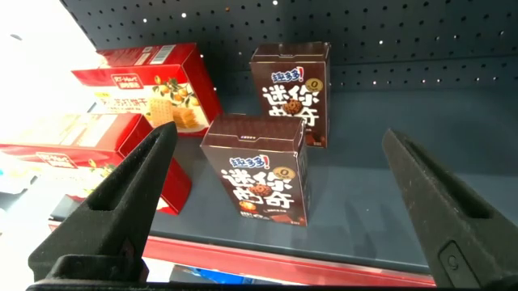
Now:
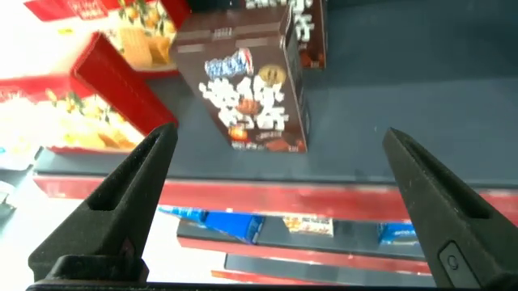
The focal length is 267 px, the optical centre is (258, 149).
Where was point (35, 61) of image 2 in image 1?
[83, 133]
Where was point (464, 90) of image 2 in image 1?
hidden
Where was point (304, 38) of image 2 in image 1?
[310, 124]
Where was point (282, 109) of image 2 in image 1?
[288, 195]
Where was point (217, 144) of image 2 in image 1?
[227, 211]
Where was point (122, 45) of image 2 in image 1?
[149, 110]
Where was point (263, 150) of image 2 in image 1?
[268, 220]
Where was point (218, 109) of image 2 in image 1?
[234, 187]
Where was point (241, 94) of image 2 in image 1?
[256, 181]
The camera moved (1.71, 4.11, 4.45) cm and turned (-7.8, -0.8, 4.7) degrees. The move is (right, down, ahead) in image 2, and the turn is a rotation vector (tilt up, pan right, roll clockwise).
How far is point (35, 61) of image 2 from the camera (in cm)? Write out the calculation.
Same point in image 1: (83, 133)
Lens distortion: small
Without the rotation = (83, 133) rotated by (7.8, 0.8, -4.7) degrees = (84, 111)
Shift in y = 111 - 61 = 50 px
Pixels from centre = 111 - 149 = -38 px
Depth = (focal length * move down - pixels from centre * move ahead) / shift = (267 * 4.11 - (-38) * 4.45) / 50 = (1097.37 - (-169.1)) / 50 = 1266.47 / 50 = 25.3 cm
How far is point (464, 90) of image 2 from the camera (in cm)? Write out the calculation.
Same point in image 1: hidden, so can't triangulate
Depth by eye: about 28.9 cm
